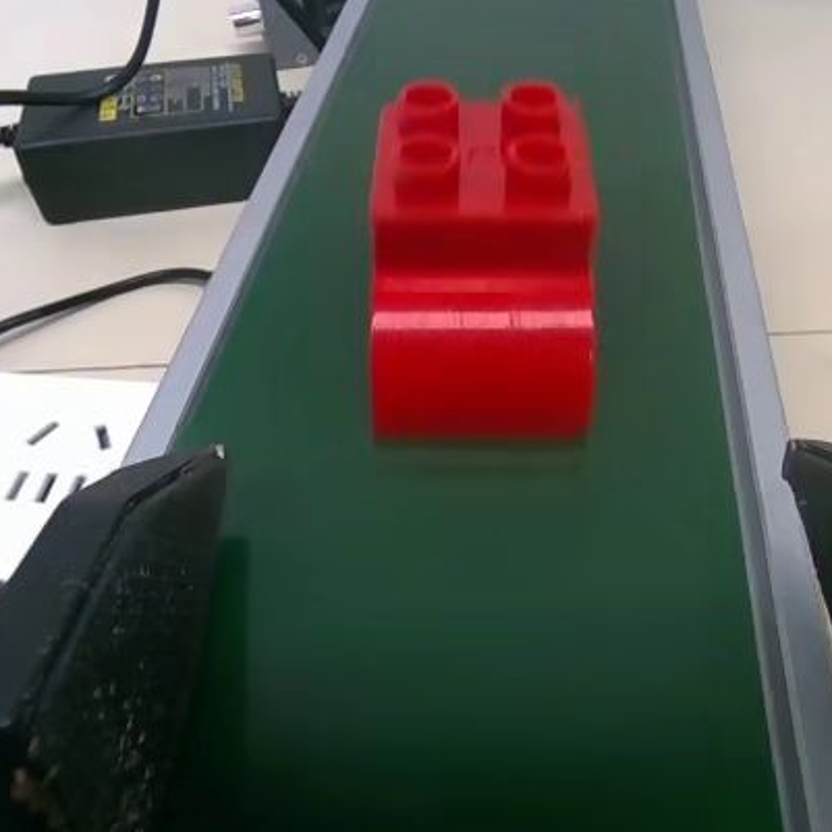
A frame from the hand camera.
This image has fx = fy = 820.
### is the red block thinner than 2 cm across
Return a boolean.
false

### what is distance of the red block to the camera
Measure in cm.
11.9

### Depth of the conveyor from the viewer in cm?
10.7

